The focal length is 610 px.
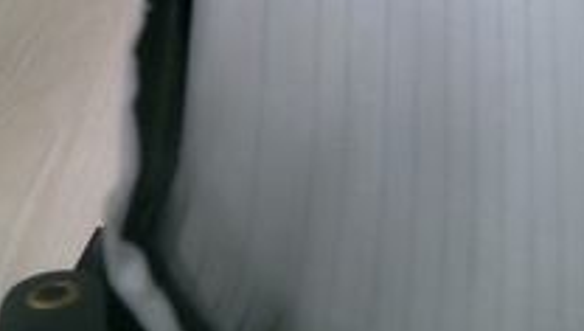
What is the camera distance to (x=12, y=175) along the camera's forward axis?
0.806ft

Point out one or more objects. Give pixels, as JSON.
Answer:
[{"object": "page block", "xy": [445, 136]}]

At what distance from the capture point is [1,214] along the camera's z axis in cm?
24.2

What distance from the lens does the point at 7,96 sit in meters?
0.253

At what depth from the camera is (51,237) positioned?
24.1cm

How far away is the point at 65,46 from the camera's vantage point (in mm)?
259

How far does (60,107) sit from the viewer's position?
253 mm
